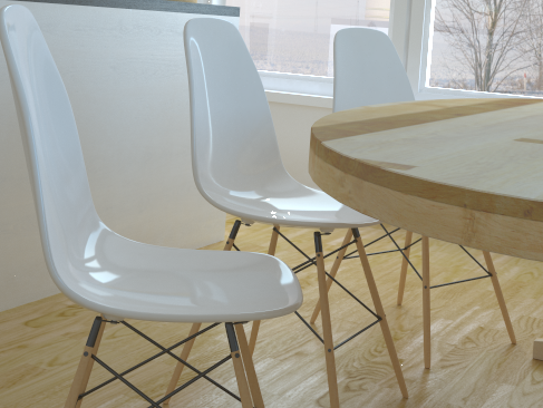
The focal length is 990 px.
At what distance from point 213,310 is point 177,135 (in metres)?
2.18

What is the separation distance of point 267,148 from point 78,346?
0.74 metres

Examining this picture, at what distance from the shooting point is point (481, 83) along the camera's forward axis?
15.2 feet

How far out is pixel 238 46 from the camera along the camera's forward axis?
251 centimetres

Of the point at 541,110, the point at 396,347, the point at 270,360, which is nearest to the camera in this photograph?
the point at 541,110

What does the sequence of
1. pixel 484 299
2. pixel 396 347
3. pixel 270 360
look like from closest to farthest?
pixel 270 360, pixel 396 347, pixel 484 299

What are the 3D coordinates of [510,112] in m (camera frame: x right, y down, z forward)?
(0.56, -0.22, 2.33)

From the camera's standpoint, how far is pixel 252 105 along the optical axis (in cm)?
254

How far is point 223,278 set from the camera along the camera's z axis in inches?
68.1

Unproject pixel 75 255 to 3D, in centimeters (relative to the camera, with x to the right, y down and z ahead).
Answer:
(-33, 9, 167)

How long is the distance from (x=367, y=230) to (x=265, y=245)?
642mm

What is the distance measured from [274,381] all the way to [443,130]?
40.3 inches

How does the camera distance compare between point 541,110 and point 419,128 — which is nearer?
point 419,128

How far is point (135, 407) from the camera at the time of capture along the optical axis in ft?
7.66

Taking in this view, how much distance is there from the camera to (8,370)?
98.1 inches

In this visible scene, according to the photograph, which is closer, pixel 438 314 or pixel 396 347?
pixel 396 347

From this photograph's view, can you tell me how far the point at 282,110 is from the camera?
502 centimetres

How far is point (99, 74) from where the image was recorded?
316 cm

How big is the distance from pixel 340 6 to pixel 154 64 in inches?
68.1

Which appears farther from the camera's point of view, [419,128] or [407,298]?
[407,298]

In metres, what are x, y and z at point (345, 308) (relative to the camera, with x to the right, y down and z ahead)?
(0.23, 0.33, 3.25)

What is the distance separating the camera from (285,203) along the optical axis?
8.12 feet

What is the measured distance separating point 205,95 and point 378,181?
3.81 feet
